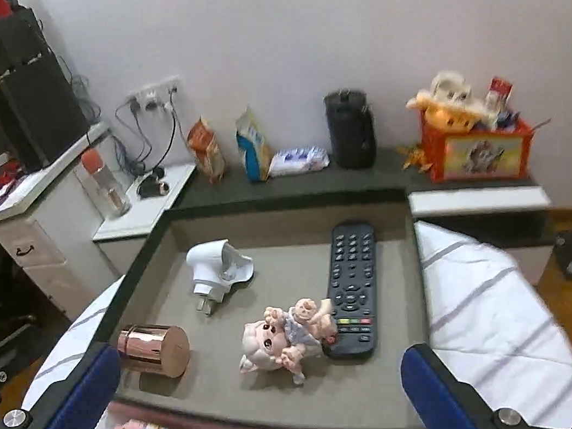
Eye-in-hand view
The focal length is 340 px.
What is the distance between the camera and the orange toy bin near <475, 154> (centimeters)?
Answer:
around 77.2 centimeters
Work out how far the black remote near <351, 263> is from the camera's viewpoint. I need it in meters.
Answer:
around 0.305 meters
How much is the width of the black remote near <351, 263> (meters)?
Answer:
around 0.042 meters
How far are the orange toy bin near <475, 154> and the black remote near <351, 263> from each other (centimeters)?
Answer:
around 75.5 centimeters
